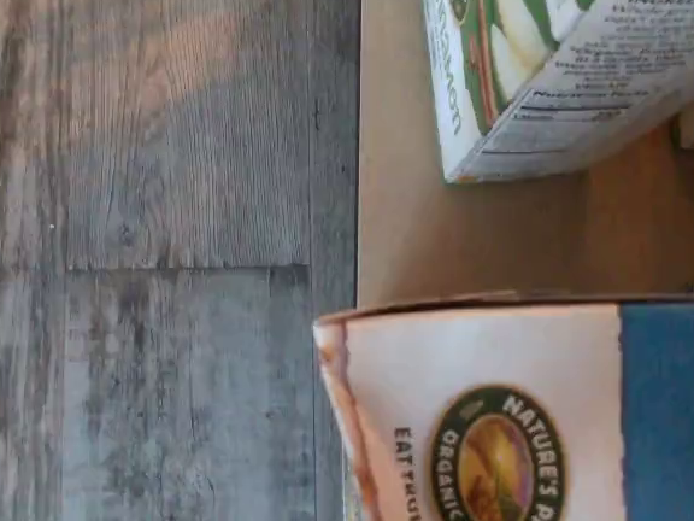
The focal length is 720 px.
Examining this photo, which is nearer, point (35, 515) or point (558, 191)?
point (558, 191)

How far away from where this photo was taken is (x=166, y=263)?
0.396m

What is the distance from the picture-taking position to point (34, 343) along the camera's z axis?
39.1cm

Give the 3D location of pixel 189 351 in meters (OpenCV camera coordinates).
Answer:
(-0.084, 0.049, 0.390)

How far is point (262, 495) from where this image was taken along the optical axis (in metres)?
0.381

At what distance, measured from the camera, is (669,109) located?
22.6cm

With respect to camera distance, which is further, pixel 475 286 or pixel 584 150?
pixel 475 286

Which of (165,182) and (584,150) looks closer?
(584,150)

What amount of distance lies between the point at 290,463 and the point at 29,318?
0.160 m

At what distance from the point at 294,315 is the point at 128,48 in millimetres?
176

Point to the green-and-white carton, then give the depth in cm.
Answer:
[568,64], 17.9 cm

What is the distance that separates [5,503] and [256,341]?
154 mm

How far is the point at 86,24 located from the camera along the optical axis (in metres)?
0.414

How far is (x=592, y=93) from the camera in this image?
0.199 m

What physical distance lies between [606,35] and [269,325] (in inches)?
10.39

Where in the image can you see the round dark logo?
[501,462]

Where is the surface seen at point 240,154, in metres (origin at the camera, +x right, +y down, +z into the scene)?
(-0.059, -0.058, 0.403)

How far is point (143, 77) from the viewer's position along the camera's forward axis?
40.9cm

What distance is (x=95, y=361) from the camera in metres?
0.389
